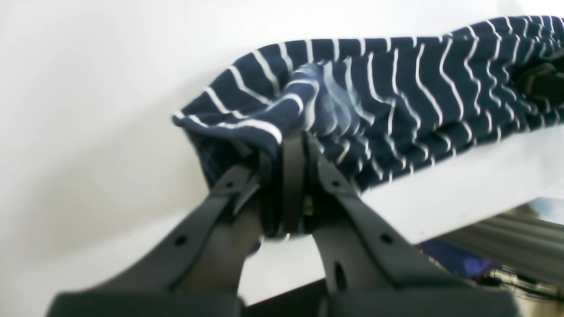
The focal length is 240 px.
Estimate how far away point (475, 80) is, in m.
0.242
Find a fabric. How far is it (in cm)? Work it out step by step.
Pixel: (400, 100)
Opposite edges: (364, 38), (381, 183)
Span in pixels = √((381 − 364)² + (183 − 38)²) = 146 px
Real span ≈ 13.4 cm
Depth = focal length × real span / span in pixels = 240 × 13.4 / 146 = 22.0 cm
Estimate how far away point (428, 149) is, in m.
0.224
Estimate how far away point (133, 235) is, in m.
0.226
